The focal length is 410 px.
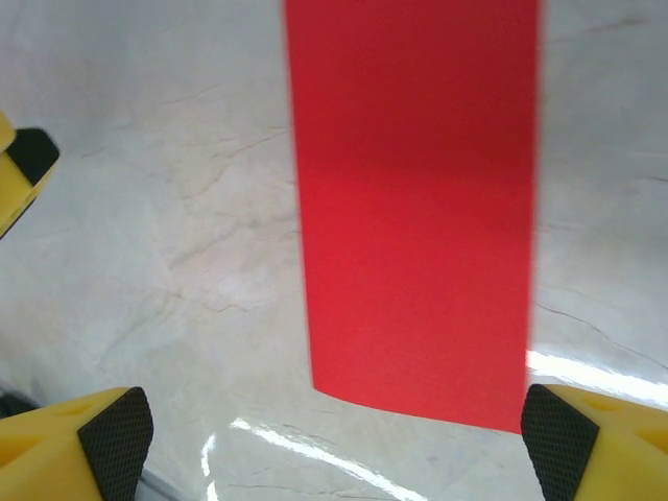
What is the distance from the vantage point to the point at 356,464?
0.670 ft

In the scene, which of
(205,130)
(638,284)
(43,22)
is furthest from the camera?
(43,22)

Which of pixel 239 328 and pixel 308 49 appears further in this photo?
pixel 239 328

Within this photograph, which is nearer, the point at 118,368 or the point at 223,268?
the point at 223,268

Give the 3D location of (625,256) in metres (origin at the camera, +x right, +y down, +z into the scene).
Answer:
(0.095, 0.001, 0.131)

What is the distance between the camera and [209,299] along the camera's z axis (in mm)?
233

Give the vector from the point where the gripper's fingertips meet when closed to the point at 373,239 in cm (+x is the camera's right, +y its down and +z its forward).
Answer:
(1.7, -4.0, 8.1)

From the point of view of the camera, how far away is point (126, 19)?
219 mm

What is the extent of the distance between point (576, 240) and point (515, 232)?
0.76 inches

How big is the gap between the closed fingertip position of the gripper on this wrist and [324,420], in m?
0.127

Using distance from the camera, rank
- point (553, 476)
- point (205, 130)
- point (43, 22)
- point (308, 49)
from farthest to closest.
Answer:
1. point (43, 22)
2. point (205, 130)
3. point (308, 49)
4. point (553, 476)

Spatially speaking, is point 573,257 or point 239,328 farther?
point 239,328

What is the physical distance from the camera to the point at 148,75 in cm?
22.0

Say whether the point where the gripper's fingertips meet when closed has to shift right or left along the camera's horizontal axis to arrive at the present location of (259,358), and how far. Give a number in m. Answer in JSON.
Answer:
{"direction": "left", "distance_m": 0.039}

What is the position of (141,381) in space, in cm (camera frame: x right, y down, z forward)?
(-13.1, 9.1, 28.5)

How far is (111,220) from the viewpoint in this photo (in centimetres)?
26.4

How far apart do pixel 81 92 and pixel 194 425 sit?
222mm

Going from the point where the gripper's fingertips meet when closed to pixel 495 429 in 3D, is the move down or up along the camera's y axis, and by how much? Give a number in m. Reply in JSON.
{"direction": "down", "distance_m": 0.037}

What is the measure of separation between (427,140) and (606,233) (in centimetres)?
6.8

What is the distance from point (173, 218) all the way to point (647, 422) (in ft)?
0.730

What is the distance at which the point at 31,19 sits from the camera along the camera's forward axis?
0.261 meters

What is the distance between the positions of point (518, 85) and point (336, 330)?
0.124 m

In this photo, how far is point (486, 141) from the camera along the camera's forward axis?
0.472 ft

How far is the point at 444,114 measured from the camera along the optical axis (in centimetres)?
14.9

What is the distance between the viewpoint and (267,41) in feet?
0.588

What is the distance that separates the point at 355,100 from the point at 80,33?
188mm

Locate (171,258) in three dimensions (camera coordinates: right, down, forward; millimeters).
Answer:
(-93, 4, 242)
